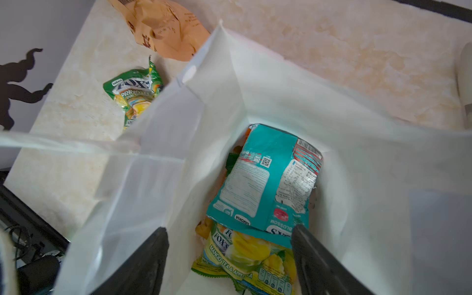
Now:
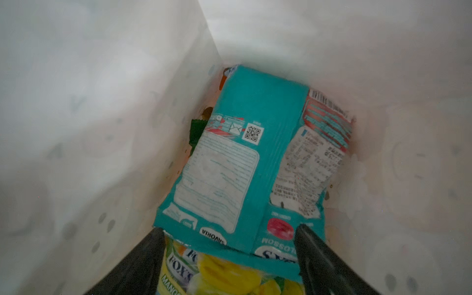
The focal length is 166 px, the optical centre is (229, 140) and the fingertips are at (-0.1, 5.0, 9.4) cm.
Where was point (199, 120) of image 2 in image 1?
[233, 153]
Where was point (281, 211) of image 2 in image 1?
[281, 205]
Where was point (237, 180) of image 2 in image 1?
[257, 186]
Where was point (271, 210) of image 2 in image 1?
[276, 204]
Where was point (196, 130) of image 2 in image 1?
[231, 159]
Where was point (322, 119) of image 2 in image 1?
[304, 156]
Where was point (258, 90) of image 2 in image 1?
[269, 138]
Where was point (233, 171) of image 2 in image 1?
[255, 181]
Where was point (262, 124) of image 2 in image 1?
[271, 157]
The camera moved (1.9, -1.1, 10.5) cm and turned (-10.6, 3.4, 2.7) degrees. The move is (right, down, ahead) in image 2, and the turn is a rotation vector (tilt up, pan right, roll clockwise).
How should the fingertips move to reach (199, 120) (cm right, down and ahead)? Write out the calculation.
Same point in image 1: (233, 153)
Lens distortion: small
With the camera's turn undone = (233, 153) rotated by (10.6, -3.4, -2.7) degrees = (223, 122)
Shift in x = 223 − 199 = 24 px
Pixels from centre = 223 − 229 = -6 px
Depth = (focal length × move right − pixels from centre × move ahead) ÷ shift = (166 × 1.9 − (-6) × 10.5) ÷ 24 = (315.4 − (-63)) ÷ 24 = 378.4 ÷ 24 = 15.8 cm
Right of the camera = (x − centre x) × depth ÷ focal length = (199 − 229) × 15.8 ÷ 166 = -2.9 cm
Down from the camera = (y − centre y) × depth ÷ focal length = (120 − 140) × 15.8 ÷ 166 = -1.9 cm
Offset = (right, down, depth) − fingertips = (-2.9, -1.9, 15.8) − (-0.1, 5.0, 9.4) = (-2.8, -6.9, 6.4) cm
Between the fingers? no
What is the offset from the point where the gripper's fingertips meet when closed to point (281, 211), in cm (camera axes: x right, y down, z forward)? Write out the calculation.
Same point in image 1: (281, 205)
Lens distortion: small
With the camera's turn undone = (281, 205) rotated by (10.6, -3.4, -2.7) degrees = (270, 169)
Shift in y = 169 − 211 = -42 px
Pixels from centre = 169 − 140 = 29 px
Depth = (focal length × move down − pixels from centre × move ahead) ÷ shift = (166 × (-1.1) − 29 × 10.5) ÷ (-42) = (-182.6 − 304.5) ÷ (-42) = -487.1 ÷ (-42) = 11.6 cm
Right of the camera ≈ 3.7 cm
Down from the camera ≈ 4.7 cm
Offset = (right, down, depth) − fingertips = (3.7, 4.7, 11.6) − (-0.1, 5.0, 9.4) = (3.8, -0.3, 2.2) cm
Between the fingers? no
